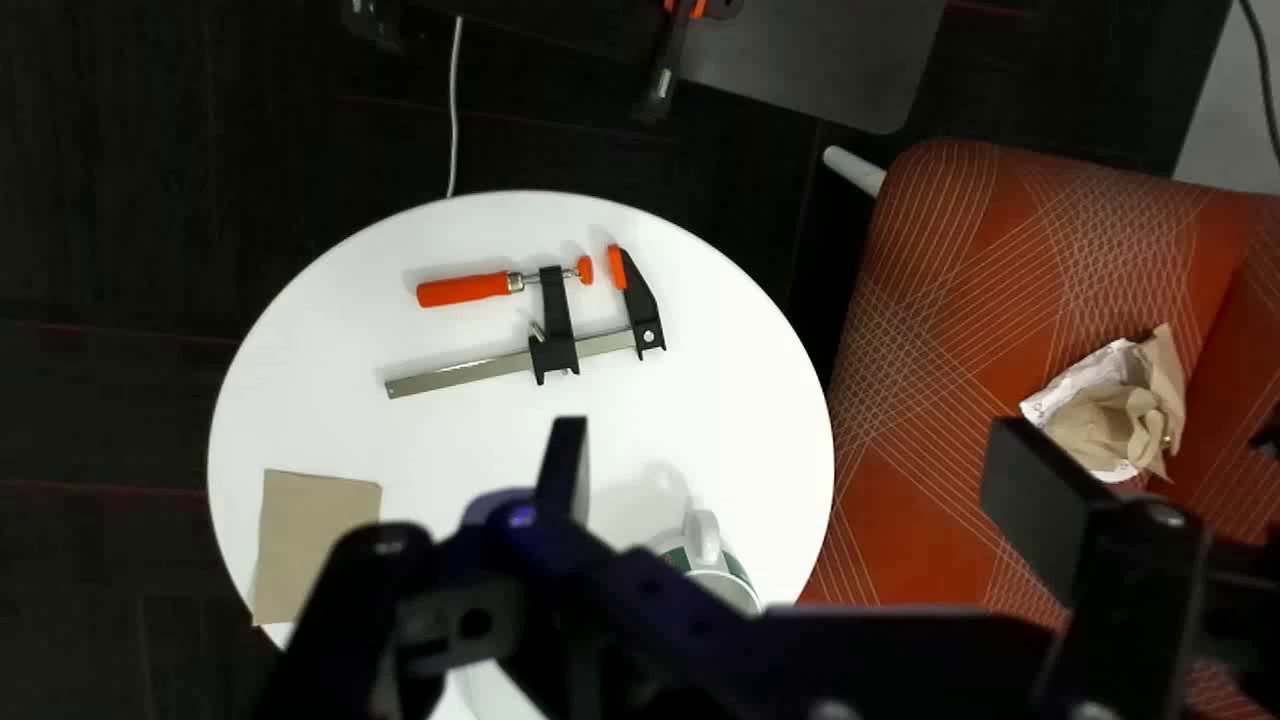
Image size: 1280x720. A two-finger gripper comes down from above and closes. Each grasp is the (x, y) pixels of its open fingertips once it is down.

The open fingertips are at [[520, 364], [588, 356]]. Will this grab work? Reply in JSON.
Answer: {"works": true}

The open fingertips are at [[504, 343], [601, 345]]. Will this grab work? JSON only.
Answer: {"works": true}

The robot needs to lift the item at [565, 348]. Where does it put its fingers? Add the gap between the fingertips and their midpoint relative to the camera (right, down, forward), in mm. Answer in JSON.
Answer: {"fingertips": [[516, 337], [584, 324]], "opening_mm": 62, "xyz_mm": [-87, -29, 663]}

